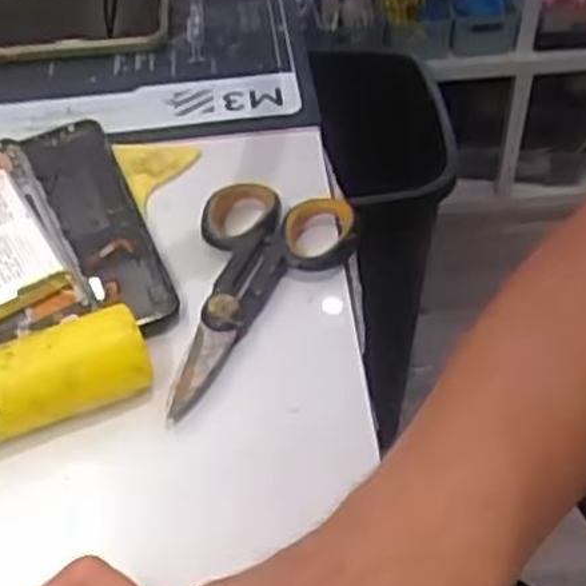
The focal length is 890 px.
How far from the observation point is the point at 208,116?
1.650ft

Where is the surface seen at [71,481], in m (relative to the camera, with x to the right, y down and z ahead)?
(-0.086, 0.073, 0.340)

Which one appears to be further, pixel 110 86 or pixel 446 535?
pixel 110 86

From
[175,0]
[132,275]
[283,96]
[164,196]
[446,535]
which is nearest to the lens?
[446,535]

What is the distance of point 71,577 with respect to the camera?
0.265m

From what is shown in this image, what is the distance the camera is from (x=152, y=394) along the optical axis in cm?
36.6

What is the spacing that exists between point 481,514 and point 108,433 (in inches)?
6.24

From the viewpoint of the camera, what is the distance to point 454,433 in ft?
0.971

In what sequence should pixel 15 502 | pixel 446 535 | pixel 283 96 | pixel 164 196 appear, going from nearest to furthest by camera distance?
pixel 446 535, pixel 15 502, pixel 164 196, pixel 283 96

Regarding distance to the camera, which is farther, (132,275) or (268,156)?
(268,156)

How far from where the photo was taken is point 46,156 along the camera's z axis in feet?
1.564

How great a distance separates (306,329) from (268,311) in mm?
19

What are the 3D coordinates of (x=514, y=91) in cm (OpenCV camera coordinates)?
(35.7, -32.6, 144.7)

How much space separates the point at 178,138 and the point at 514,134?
1124 millimetres

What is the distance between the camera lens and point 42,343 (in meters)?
0.342

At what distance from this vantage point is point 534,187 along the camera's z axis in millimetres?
1583

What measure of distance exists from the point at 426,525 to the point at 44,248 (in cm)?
23.0

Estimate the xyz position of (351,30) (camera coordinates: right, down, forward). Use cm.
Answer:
(9.0, -40.7, 136.8)

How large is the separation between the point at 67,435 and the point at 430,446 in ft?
0.484

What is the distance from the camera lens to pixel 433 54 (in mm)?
1408

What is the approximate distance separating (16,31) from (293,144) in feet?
0.923

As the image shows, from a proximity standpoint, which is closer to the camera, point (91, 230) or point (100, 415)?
point (100, 415)

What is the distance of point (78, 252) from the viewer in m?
0.419
